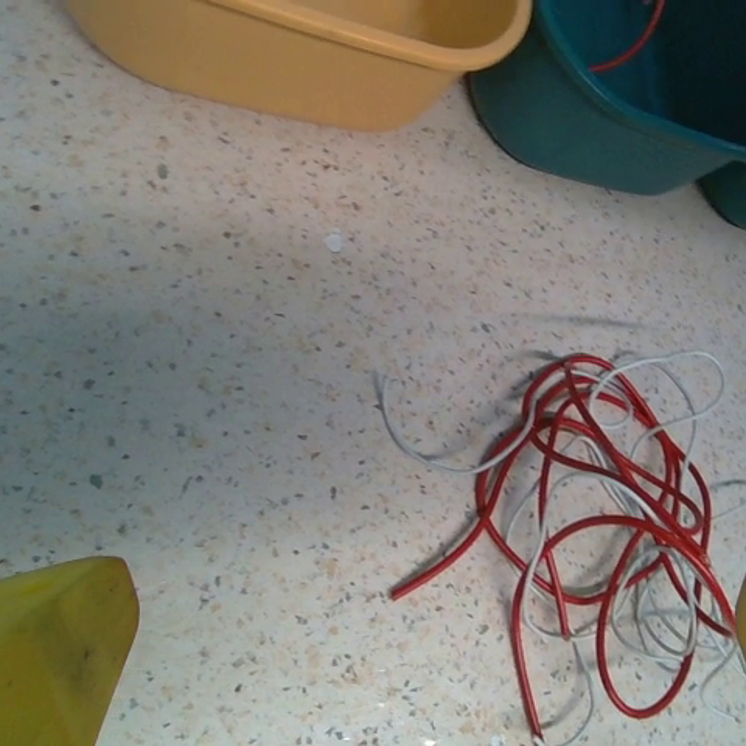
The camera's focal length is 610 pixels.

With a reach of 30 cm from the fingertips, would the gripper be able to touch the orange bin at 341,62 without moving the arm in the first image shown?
yes
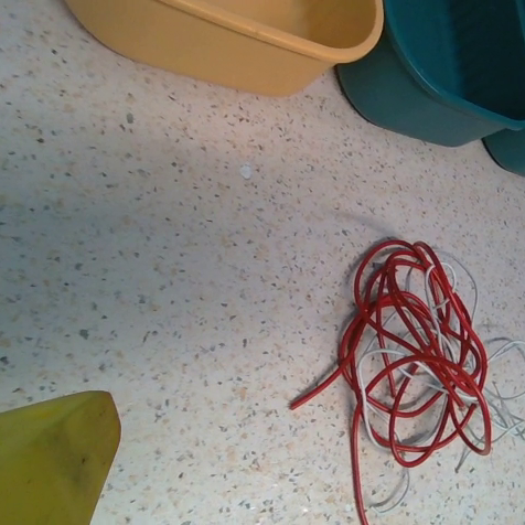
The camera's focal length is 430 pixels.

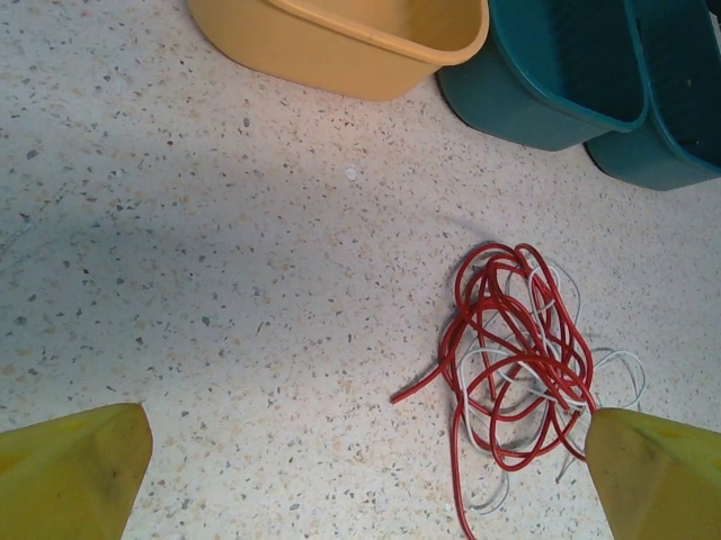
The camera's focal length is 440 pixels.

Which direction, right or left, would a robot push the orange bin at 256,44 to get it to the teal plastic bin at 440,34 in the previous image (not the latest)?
right
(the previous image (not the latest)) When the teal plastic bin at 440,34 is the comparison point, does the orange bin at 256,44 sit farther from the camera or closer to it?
closer
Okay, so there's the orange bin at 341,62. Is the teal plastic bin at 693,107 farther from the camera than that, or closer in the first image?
farther
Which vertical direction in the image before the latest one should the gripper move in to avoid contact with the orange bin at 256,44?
down
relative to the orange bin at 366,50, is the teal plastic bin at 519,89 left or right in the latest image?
right
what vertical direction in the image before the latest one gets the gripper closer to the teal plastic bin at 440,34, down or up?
up
